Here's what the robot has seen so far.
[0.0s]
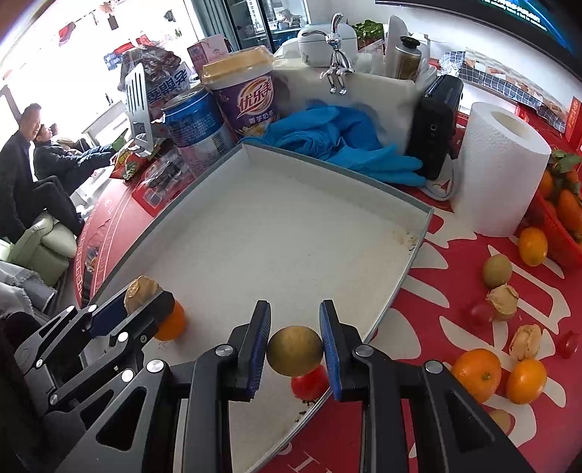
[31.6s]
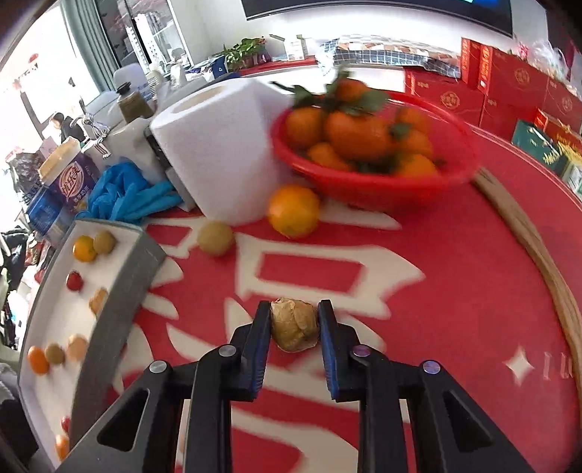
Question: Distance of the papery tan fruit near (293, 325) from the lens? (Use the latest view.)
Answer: Around 10 cm.

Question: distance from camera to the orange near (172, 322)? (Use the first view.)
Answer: 14 cm, roughly.

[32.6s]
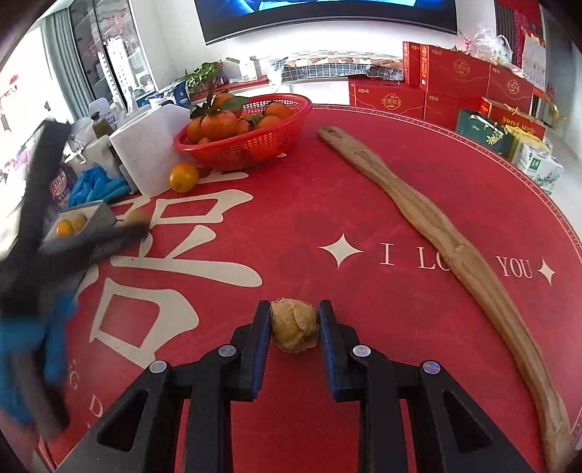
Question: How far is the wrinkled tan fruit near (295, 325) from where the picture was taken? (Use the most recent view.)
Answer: Approximately 10 cm.

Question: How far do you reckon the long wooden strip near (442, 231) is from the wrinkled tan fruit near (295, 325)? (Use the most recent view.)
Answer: The distance is about 12 cm.

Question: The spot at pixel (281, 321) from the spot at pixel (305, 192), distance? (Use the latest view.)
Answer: Best guess: 13 cm.

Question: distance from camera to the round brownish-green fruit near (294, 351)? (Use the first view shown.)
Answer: That's 9 cm.

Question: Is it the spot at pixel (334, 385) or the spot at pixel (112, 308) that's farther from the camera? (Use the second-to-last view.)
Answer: The spot at pixel (112, 308) is the more distant one.

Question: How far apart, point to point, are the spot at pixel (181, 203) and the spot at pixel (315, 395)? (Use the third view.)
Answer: Straight line: 22 cm.

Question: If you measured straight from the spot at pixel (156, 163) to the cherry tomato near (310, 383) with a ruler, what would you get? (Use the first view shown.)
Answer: About 35 cm.

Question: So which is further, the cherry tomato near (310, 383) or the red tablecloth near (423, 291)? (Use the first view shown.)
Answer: Looks like the red tablecloth.

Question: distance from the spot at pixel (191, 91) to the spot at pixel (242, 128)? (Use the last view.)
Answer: They're about 182 cm apart.

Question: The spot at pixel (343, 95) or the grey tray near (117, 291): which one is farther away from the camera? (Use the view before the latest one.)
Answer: the spot at pixel (343, 95)

